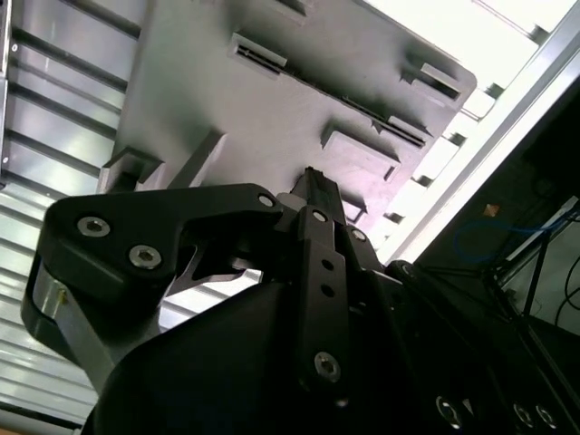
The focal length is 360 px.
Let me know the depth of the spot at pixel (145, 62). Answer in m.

0.244 meters

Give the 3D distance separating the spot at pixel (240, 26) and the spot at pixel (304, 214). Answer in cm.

16.4 centimeters

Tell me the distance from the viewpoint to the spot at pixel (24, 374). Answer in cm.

44.7 centimeters

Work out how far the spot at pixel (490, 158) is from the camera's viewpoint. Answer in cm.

27.4 centimeters

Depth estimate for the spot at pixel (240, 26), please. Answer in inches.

9.0 inches

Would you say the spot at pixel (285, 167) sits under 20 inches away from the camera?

yes

